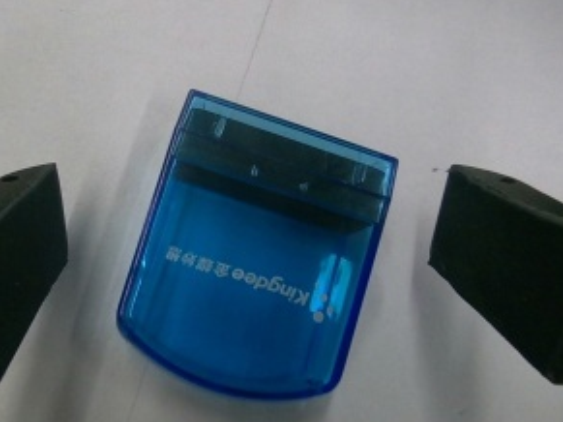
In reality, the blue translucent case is 4.9cm wide.
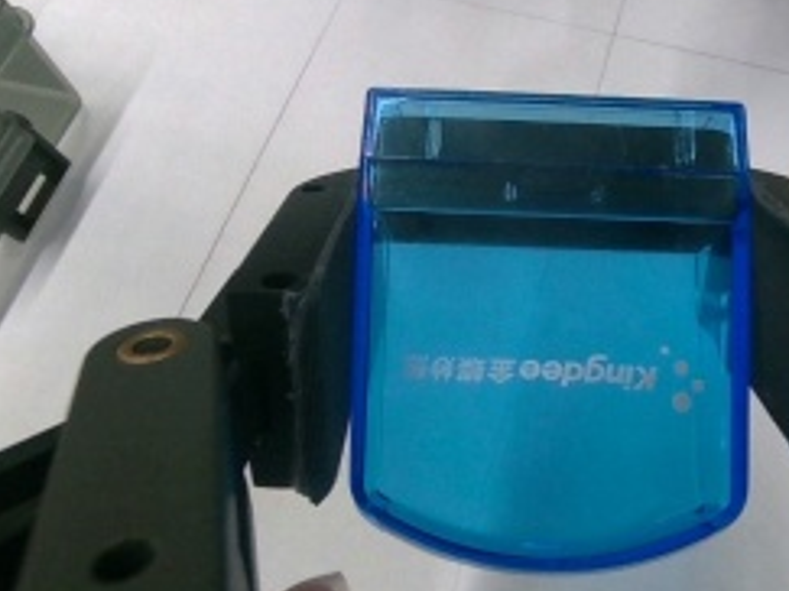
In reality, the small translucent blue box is 4.6cm wide.
